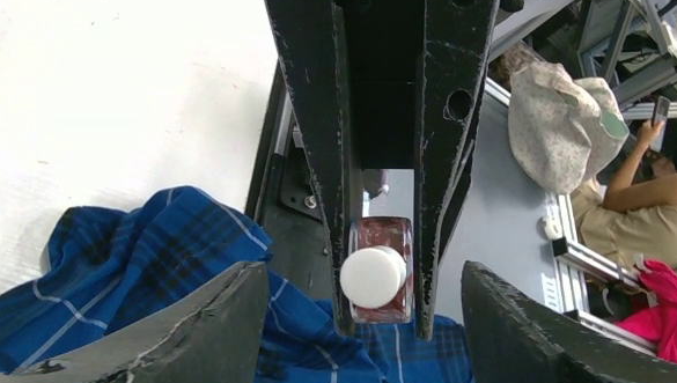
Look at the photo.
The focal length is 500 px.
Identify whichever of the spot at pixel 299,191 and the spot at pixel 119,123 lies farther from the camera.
the spot at pixel 299,191

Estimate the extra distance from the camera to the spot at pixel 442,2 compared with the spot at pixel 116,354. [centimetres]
around 6.4 centimeters

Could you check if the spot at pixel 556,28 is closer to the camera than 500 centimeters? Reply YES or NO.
YES

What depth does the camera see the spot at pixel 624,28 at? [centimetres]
around 214.6 centimeters

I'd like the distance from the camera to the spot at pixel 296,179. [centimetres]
around 53.7 centimeters

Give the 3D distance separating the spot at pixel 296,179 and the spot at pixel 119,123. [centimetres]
around 17.7 centimeters

